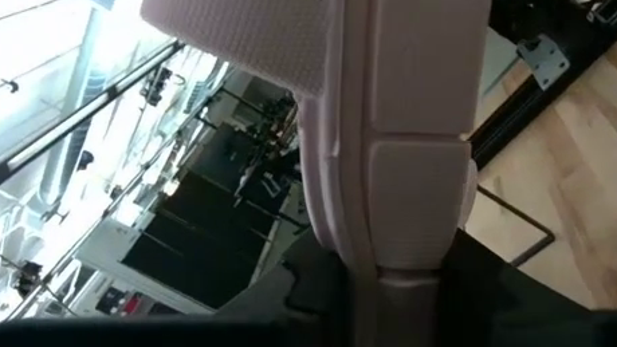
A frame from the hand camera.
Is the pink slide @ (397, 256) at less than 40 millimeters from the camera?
no

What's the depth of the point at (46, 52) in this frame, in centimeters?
364.7 centimeters.

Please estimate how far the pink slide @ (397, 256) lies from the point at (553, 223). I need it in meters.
Approximately 0.482 meters.

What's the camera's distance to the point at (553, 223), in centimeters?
Approximately 47.7 centimeters.

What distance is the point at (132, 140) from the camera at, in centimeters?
That's 484.0 centimeters.

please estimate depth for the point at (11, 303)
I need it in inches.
Roughly 185.3 inches.

